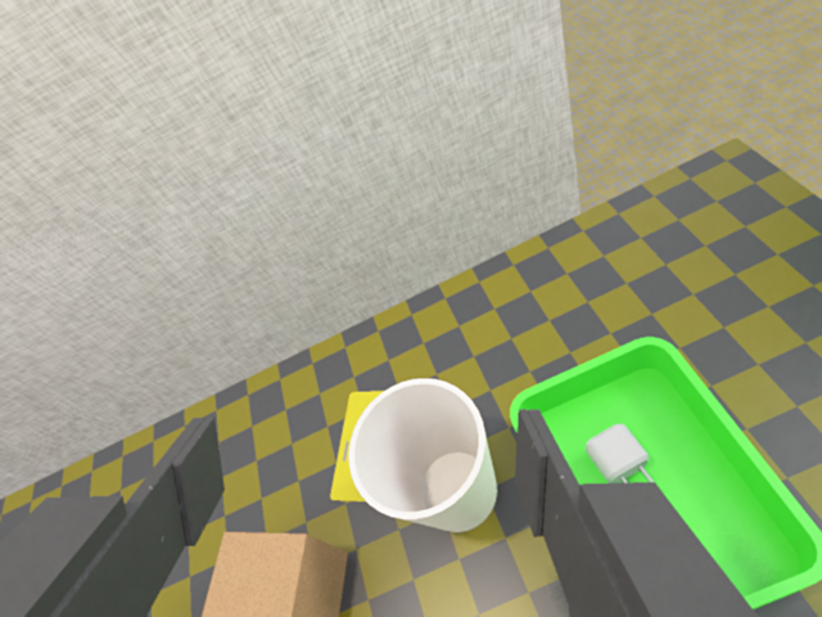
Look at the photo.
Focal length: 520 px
Left/right offset of the tray seen at <686, 462> with respect to the end effector? Measure in centimetres. A rough figure will do. -> right 18 centimeters
Along the approach axis, how far is the box seen at <276, 576> ahead of the jaws? Measure in centimetres. A rough figure will do. -> ~13 centimeters
In its own camera frame, must the tool tip rise or drop to point straight at the tray seen at <686, 462>? -> down
How far do I need to slide sideways to line up with the charger seen at <617, 454>? Measure in centimetres. A rough figure will do. -> right 14 centimeters
wrist view, fingers at the charger seen at <617, 454>, up or down? -> down
